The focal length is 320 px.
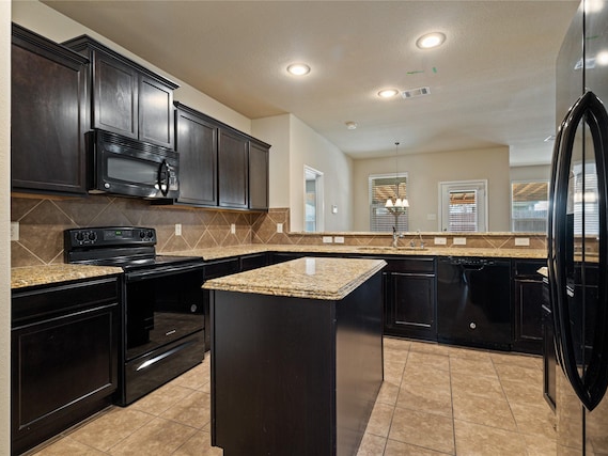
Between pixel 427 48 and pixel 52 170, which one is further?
pixel 427 48

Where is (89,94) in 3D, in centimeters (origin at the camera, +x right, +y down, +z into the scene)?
(-137, -86, 208)

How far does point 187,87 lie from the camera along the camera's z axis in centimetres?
341

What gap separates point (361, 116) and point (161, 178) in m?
2.89

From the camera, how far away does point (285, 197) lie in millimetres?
4324

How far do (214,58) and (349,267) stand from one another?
89.4 inches

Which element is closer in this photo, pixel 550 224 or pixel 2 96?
pixel 550 224

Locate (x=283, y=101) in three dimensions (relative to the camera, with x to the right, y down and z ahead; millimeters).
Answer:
(-242, -1508, 3880)

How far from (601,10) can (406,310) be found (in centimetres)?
282

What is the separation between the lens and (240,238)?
429 centimetres

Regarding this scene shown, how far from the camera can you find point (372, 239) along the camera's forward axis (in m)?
4.10

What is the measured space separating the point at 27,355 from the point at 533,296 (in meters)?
3.56

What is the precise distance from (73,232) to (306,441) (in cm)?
204

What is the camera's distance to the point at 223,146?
3483 mm

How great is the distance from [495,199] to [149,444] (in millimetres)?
6568

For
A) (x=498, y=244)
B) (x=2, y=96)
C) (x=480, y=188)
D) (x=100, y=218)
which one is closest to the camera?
(x=2, y=96)

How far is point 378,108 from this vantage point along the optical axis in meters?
4.11

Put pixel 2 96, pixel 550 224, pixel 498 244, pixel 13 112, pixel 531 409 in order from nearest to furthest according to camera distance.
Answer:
pixel 550 224, pixel 2 96, pixel 13 112, pixel 531 409, pixel 498 244

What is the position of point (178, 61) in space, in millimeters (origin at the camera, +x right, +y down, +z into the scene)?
(-1122, -1497, 2914)

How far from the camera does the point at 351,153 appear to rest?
661 cm

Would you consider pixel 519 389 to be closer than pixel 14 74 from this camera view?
No

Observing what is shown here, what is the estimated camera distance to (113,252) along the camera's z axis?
252 cm

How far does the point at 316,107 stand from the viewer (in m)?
4.04
